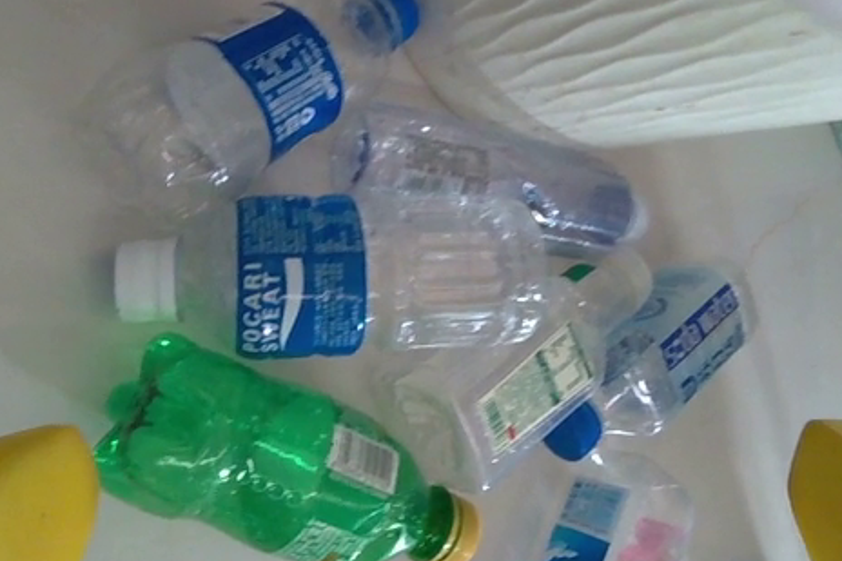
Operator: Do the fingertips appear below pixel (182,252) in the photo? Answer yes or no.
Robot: Yes.
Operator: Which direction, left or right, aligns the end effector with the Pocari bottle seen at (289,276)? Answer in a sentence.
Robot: To center on the Pocari bottle seen at (289,276), the arm must translate left.
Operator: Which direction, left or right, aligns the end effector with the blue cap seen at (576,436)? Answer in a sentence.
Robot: To center on the blue cap seen at (576,436), the arm must translate right.
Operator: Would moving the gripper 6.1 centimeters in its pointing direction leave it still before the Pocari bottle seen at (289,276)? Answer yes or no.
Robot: yes
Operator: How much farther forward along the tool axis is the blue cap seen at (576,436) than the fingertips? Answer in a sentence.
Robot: Along where the gripper points, the separation between its tips and the blue cap seen at (576,436) is 19.9 centimeters.
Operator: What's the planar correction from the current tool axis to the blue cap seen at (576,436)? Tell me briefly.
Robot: It's 7.0 centimeters right and 19.0 centimeters down.
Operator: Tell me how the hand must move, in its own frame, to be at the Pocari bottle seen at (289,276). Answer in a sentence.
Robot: The gripper should go 5.2 centimeters left, 6.2 centimeters down and 14.3 centimeters forward.
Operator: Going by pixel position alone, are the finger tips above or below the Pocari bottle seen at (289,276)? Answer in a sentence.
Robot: The finger tips appear below the Pocari bottle seen at (289,276) in the image.
